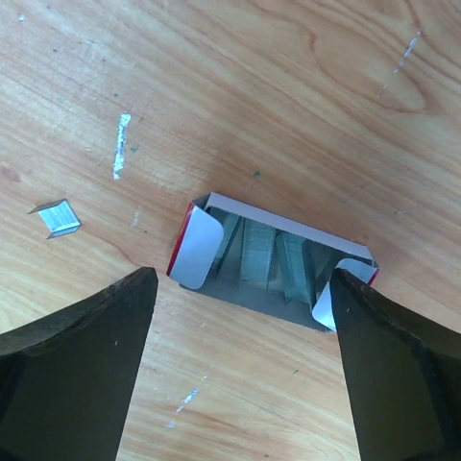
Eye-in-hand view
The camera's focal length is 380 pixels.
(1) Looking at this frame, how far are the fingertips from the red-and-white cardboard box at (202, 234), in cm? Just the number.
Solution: 2.6
